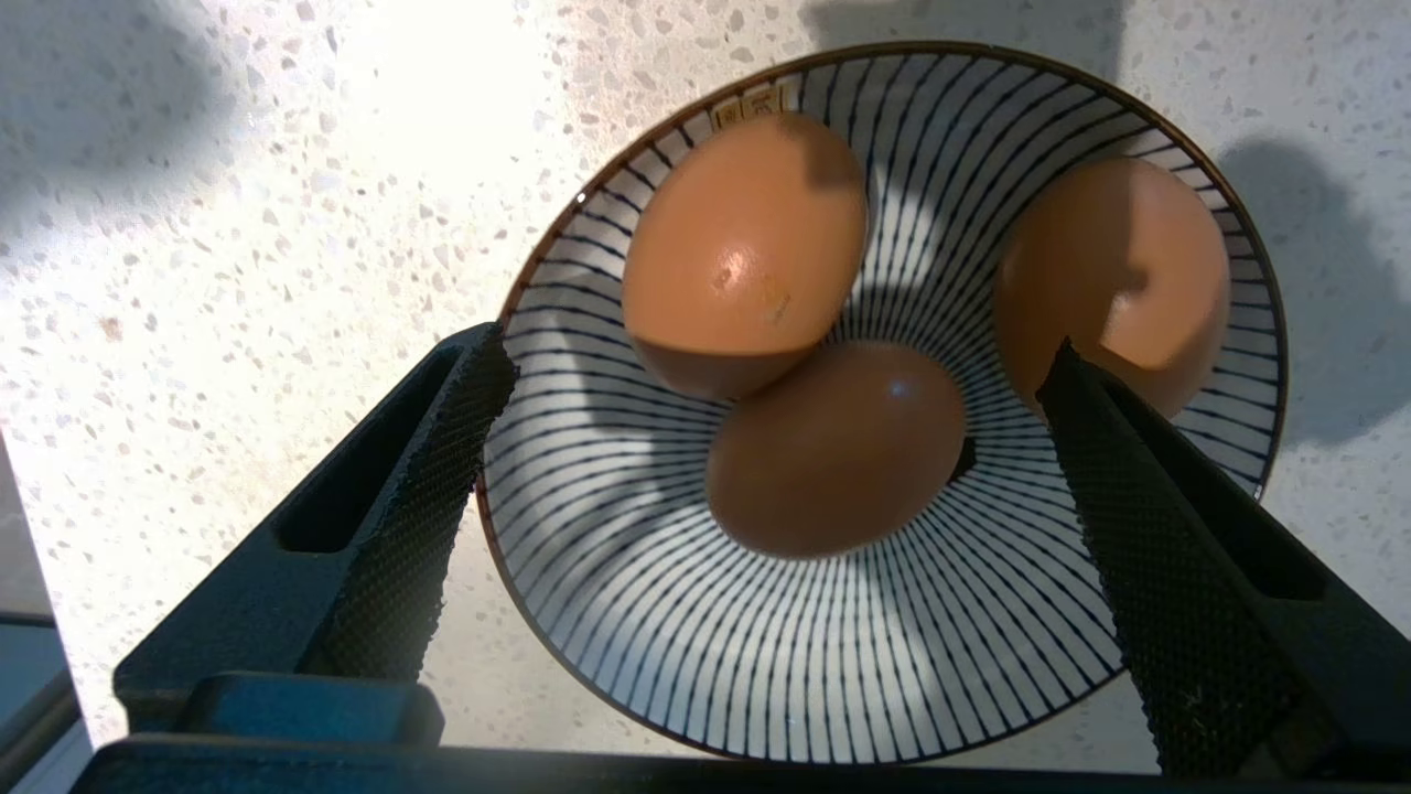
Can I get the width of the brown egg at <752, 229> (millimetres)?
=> It's about 40 mm across.
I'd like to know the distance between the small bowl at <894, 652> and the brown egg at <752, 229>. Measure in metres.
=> Approximately 0.143 m.
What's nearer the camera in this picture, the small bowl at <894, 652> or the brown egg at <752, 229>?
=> Going with the brown egg.
